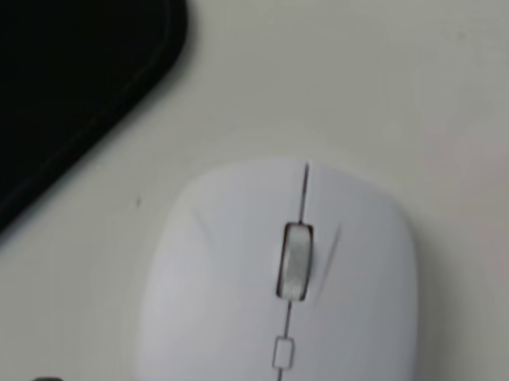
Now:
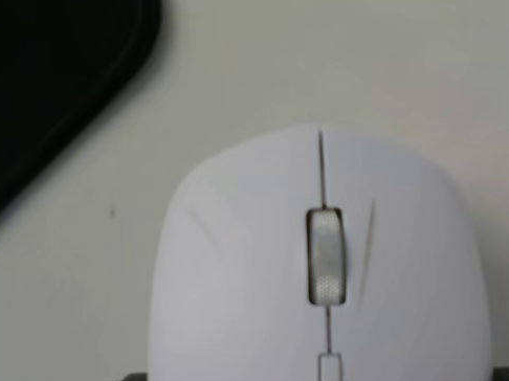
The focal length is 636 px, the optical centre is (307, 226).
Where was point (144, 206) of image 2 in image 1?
[163, 195]
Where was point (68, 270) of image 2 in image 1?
[93, 252]
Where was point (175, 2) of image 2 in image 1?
[195, 11]
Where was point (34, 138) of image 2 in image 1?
[65, 131]
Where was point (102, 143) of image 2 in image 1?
[126, 138]
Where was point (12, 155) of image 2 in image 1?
[45, 146]
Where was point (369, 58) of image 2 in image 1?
[370, 64]
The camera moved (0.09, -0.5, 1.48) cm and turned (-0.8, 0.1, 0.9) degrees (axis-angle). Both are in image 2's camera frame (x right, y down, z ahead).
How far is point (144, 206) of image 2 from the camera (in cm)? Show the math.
Same point in image 1: (163, 195)
Lens distortion: small
With the camera's turn undone = (163, 195) rotated by (0.8, -0.1, -0.9) degrees = (161, 188)
Parallax in y = 188 − 206 = -18 px
Pixels from centre = 188 − 226 = -38 px
Depth = (focal length × move down − pixels from centre × move ahead) ÷ parallax = (636 × (-0.5) − (-38) × 1.48) ÷ (-18) = (-318 − (-56.24)) ÷ (-18) = -261.76 ÷ (-18) = 14.5 cm
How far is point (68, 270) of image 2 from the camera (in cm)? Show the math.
Same point in image 1: (93, 252)
Lens distortion: small
With the camera's turn undone = (93, 252) rotated by (0.8, -0.1, -0.9) degrees = (92, 246)
Parallax in x = 92 − 68 = 24 px
Pixels from centre = 92 − 307 = -215 px
Depth = (focal length × move right − pixels from centre × move ahead) ÷ parallax = (636 × 0.09 − (-215) × 1.48) ÷ 24 = (57.24 − (-318.2)) ÷ 24 = 375.44 ÷ 24 = 15.6 cm
